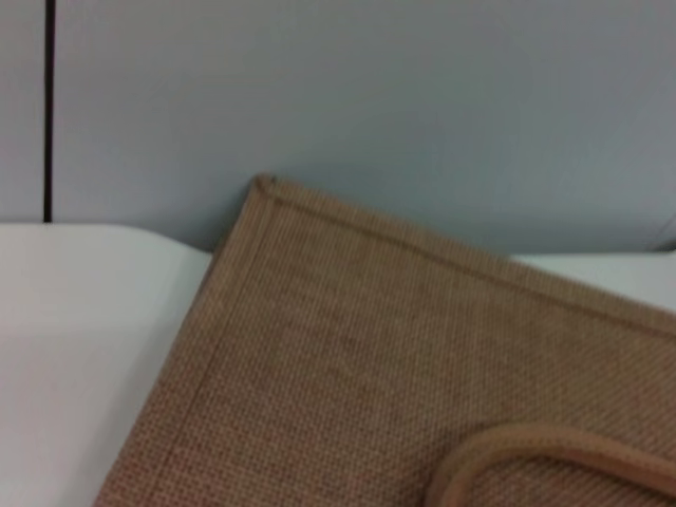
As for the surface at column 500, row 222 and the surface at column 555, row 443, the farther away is the surface at column 500, row 222.
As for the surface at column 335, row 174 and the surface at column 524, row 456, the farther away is the surface at column 335, row 174.
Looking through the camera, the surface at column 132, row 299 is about 0.27 m away.
